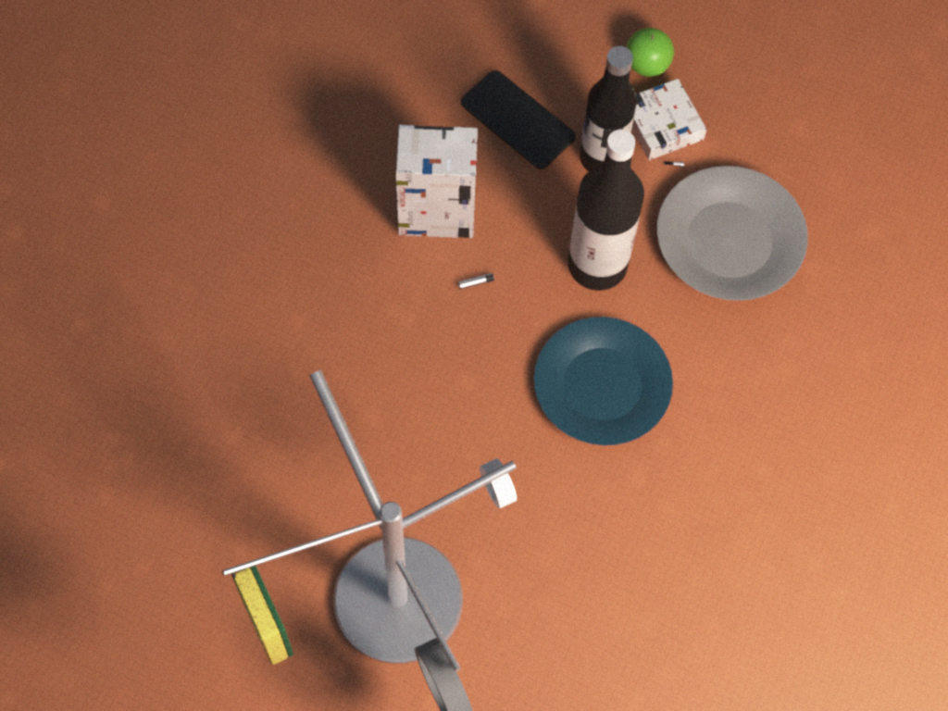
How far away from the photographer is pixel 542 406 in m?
2.023

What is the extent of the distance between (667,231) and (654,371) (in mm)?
190

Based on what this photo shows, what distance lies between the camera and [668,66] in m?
2.204

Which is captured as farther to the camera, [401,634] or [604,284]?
[604,284]

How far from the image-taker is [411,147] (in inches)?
78.49

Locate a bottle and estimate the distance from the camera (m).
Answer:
[608, 107], 2.027 m

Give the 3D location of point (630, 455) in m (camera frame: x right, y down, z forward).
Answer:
(0.188, 0.119, 2.018)

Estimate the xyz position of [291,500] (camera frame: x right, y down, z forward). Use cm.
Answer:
(-21.6, 17.1, 198.7)

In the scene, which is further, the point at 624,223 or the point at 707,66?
the point at 707,66

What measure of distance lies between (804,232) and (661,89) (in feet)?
0.879

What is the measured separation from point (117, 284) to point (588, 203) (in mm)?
605

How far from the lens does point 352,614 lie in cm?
192.1

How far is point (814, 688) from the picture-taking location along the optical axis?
1.911 m

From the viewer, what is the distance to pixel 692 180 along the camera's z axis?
2.142 meters

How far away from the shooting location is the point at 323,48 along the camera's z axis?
7.333ft

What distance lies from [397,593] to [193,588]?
249mm

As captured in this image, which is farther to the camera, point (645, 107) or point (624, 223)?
point (645, 107)

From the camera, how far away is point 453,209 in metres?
2.059
